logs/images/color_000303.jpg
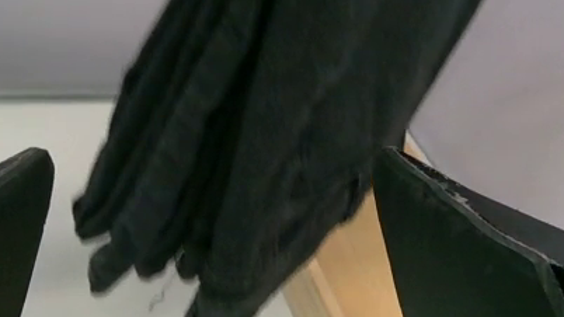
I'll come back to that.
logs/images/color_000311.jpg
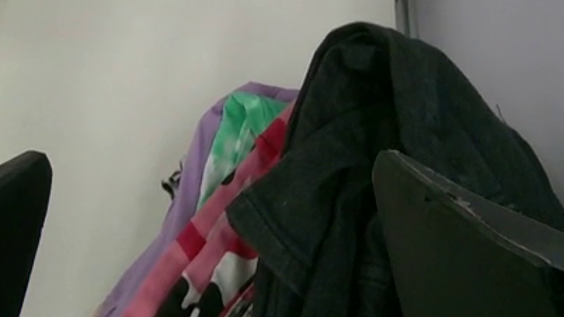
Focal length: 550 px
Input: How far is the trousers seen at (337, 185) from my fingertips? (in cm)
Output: 16.9 cm.
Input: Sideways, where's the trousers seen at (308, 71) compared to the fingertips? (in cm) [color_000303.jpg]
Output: 3.4 cm to the right.
